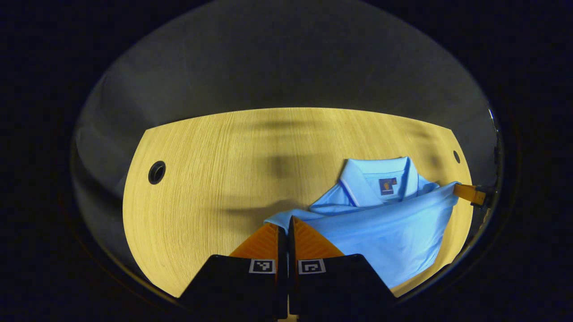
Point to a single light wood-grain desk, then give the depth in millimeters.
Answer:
(215, 178), 225 millimeters

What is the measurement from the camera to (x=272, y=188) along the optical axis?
219mm

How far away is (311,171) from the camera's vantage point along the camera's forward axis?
233 millimetres

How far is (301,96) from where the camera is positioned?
25.1cm

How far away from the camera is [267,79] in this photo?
0.652ft

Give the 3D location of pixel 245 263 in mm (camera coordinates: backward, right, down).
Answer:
(-62, -24, 65)

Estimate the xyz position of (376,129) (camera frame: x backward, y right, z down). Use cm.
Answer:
(-27.9, 21.1, -9.2)

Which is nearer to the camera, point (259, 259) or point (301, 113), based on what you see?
point (259, 259)

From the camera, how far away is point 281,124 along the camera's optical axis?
28.6 cm

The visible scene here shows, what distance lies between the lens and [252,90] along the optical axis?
0.735 feet

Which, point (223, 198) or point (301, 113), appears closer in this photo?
point (223, 198)

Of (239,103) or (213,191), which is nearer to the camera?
(213,191)

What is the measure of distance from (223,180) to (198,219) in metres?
0.09

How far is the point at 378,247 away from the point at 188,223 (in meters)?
0.32

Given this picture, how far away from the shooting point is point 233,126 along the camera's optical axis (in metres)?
0.28

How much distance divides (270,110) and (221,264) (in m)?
0.32

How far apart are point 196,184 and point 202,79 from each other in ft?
0.69

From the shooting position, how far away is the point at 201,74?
15.7 cm

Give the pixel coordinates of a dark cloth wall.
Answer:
(277, 58)

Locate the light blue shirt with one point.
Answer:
(385, 224)
